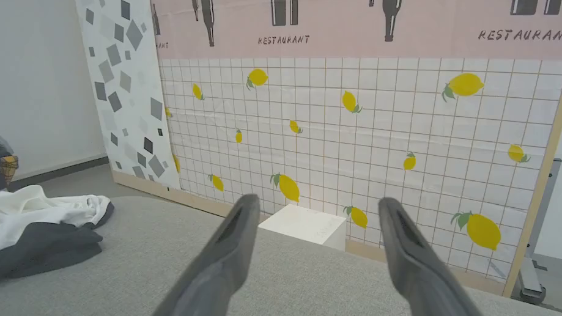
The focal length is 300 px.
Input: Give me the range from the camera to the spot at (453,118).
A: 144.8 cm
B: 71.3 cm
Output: B
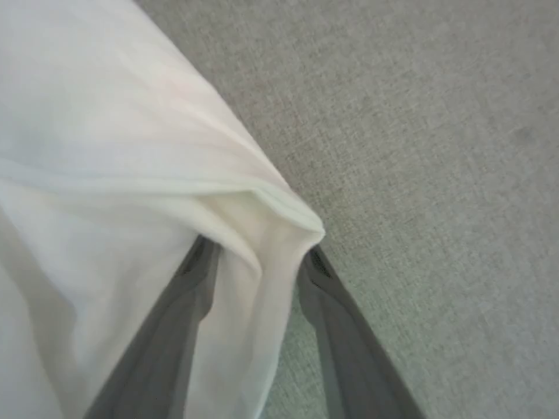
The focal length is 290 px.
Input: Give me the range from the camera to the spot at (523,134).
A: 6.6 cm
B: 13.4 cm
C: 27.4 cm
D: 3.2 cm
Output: B
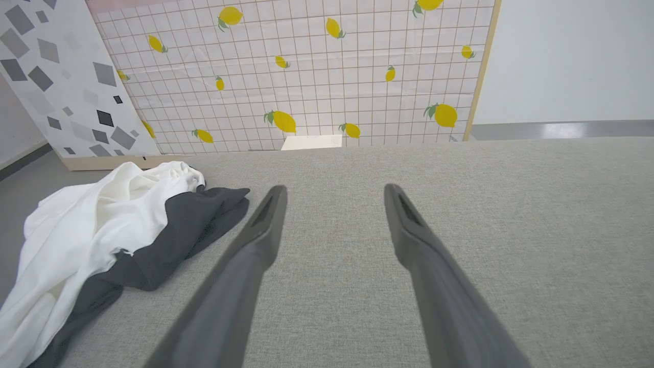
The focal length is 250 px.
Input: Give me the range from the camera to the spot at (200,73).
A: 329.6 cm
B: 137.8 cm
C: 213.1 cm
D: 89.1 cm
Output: D
